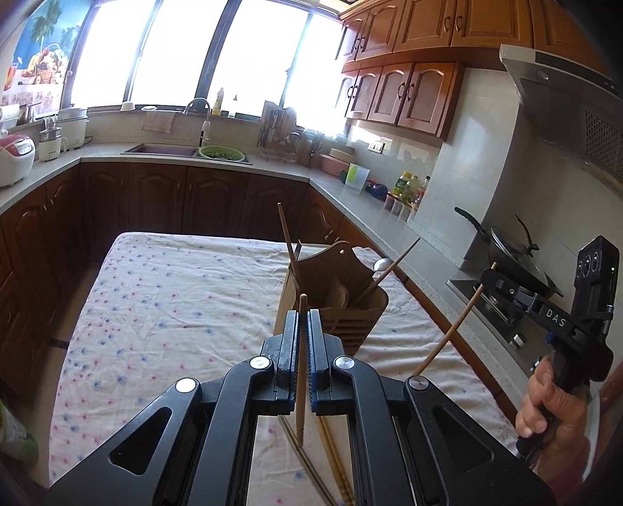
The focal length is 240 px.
[INFO] the spot at (481, 206) depth: 705 mm
[INFO] the spot at (405, 371) depth from viewpoint: 383 mm
[INFO] camera-to-spot at (233, 340) distance: 359 mm
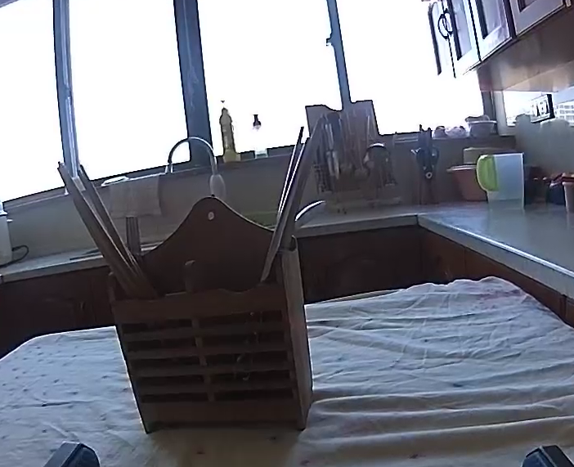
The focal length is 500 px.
[INFO] the spot at (343, 256) depth: 1491 mm
[INFO] the spot at (347, 139) depth from viewpoint: 1807 mm
[INFO] camera-to-spot at (526, 116) distance: 1774 mm
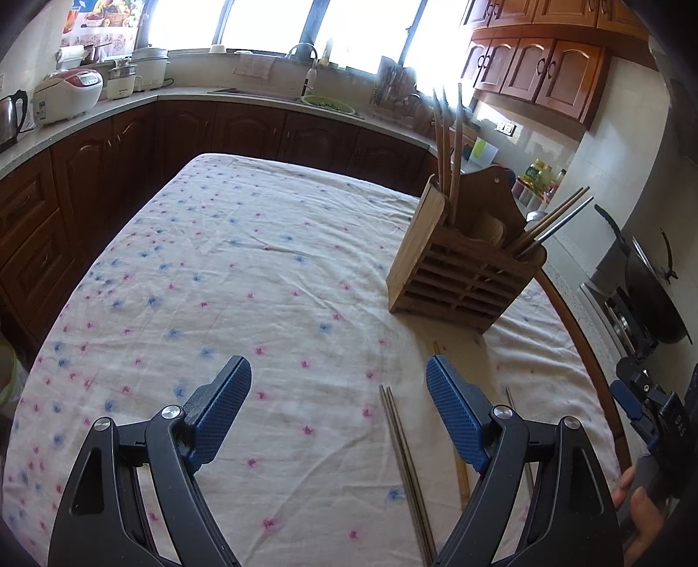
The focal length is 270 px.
[INFO] the spot at (170, 190) depth: 348 mm
[INFO] the spot at (380, 140) depth from viewpoint: 1150 mm
[INFO] camera-to-spot at (432, 165) distance: 1116 mm
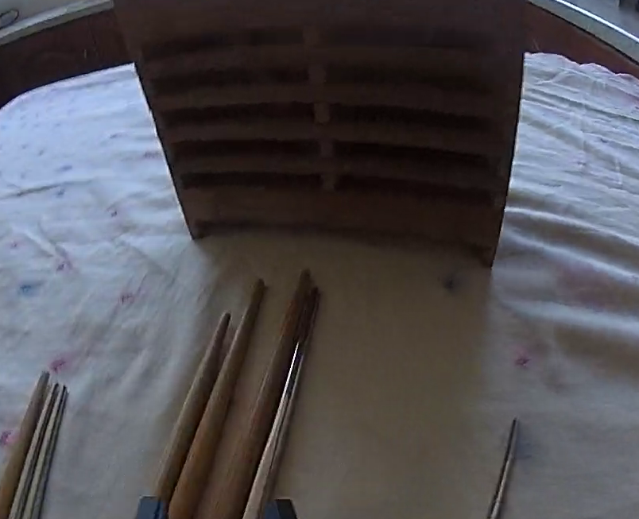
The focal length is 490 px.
[INFO] the spot at (585, 304) depth: 185 mm
[INFO] the spot at (168, 341) depth from viewpoint: 173 mm
[INFO] camera-to-spot at (342, 189) distance: 199 mm
